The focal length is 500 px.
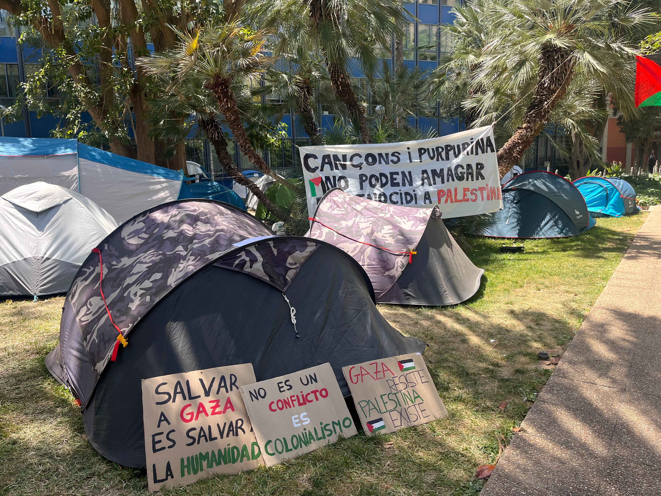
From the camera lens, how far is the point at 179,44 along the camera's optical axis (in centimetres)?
872

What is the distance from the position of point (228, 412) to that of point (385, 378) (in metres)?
1.23

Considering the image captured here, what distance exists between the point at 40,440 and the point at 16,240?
14.2 feet

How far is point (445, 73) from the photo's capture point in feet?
52.9

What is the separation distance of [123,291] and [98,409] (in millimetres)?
850

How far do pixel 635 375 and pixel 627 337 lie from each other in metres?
1.08

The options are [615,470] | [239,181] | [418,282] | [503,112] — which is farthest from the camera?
[503,112]

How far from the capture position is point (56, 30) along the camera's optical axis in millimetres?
12008

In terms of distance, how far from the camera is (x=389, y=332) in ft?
14.2

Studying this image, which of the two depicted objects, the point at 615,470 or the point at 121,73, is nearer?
the point at 615,470

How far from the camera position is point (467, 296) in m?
6.64

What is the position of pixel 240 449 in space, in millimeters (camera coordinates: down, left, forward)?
(1288, 576, 3230)

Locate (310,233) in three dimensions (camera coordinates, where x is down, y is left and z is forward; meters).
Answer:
(-0.20, 0.28, 6.93)

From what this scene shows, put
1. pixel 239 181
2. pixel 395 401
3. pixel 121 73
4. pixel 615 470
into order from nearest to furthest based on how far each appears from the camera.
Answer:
pixel 615 470
pixel 395 401
pixel 239 181
pixel 121 73

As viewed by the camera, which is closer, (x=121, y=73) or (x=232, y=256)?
(x=232, y=256)

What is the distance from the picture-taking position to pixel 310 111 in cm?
1076

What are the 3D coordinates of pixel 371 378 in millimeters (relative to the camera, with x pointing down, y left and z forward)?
(985, -311, 3803)

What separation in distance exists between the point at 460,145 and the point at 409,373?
5494 millimetres

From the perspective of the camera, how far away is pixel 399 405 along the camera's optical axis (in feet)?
12.3

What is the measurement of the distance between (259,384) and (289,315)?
1.82ft

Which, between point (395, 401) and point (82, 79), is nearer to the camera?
point (395, 401)

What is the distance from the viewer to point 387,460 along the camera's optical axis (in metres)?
3.26

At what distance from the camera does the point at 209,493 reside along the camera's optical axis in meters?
2.94
